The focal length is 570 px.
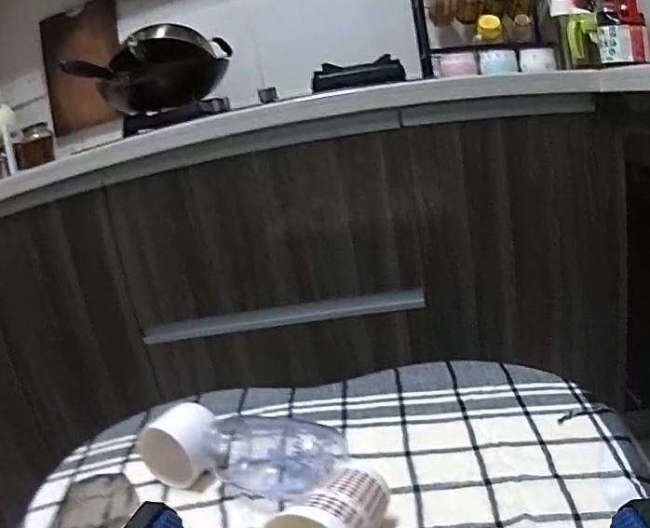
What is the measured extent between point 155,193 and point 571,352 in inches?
35.53

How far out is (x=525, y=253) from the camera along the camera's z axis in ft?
3.47

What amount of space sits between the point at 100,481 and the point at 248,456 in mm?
139

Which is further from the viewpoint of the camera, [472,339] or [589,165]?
[472,339]

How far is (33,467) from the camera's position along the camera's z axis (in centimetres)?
124.6

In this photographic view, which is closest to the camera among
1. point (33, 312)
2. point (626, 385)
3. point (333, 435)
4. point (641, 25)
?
point (333, 435)

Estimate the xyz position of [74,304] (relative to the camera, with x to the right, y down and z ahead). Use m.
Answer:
(-0.561, 0.074, 1.192)

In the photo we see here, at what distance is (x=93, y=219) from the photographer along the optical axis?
113.2cm

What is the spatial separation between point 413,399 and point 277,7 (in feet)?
4.26

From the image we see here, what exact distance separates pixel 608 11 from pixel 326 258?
75.5cm

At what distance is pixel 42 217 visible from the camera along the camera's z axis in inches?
44.94

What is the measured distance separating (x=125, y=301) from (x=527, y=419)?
0.91 m

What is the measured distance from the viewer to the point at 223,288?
1144 millimetres

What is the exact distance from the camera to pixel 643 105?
0.82m

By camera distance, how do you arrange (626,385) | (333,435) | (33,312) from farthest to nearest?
(33,312) → (626,385) → (333,435)

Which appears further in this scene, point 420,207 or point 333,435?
point 420,207

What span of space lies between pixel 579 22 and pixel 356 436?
0.99 metres

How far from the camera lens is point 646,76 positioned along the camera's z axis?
2.393 ft

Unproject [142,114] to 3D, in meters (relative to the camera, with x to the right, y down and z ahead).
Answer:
(-0.446, -0.372, 1.322)

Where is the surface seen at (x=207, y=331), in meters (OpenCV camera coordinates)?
(-0.246, 0.136, 1.173)

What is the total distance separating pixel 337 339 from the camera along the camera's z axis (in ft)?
3.76

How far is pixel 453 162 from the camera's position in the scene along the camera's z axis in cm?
102.9
